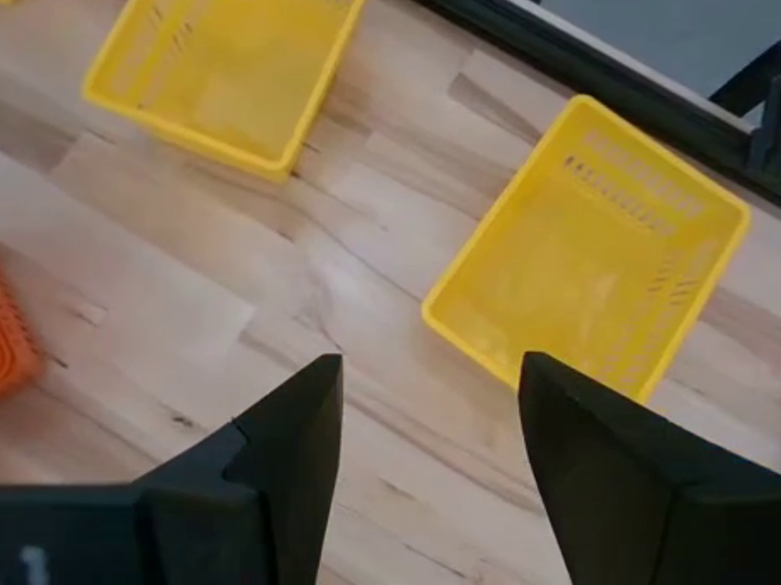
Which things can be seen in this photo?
There are yellow plastic baskets, part of an orange object, a dark frame or rail, and black gripper fingers above a wooden surface.

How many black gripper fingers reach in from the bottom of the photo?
Two fingers

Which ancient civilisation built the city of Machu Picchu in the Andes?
The Inca civilisation built Machu Picchu.

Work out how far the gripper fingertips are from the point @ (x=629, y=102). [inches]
12.5 in

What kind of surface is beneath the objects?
A light wood-grain surface

